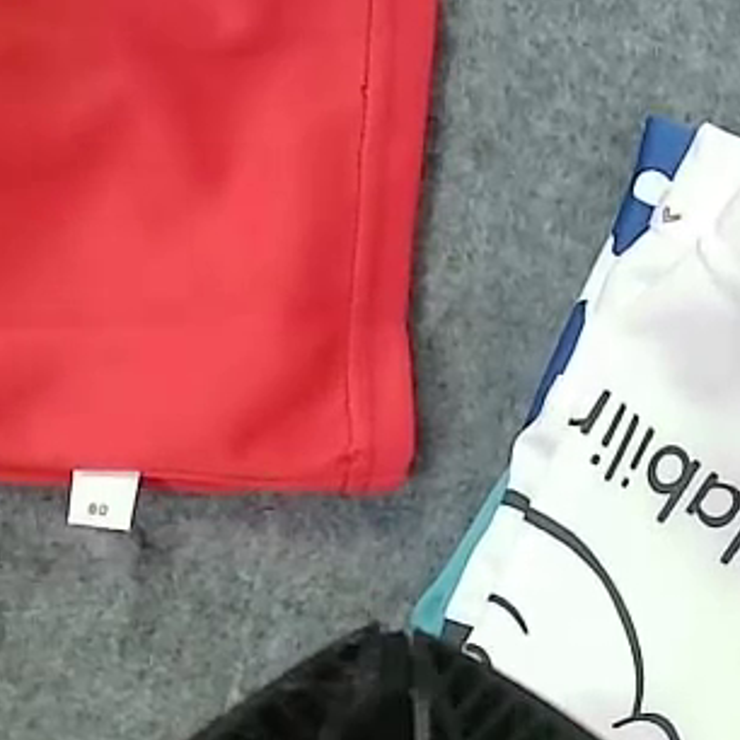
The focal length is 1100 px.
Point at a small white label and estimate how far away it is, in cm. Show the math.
Location: (100, 504)
Endpoints: (72, 494), (134, 502)
Span in the image = sqrt((134 - 72)^2 + (502 - 494)^2) = 63 px
True span: about 1.5 cm
Depth = focal length * true span / span in the image = 1100 * 1.5 / 63 = 26.2 cm
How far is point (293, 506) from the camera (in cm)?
29.9
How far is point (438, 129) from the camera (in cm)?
30.4
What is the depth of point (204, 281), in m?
0.27
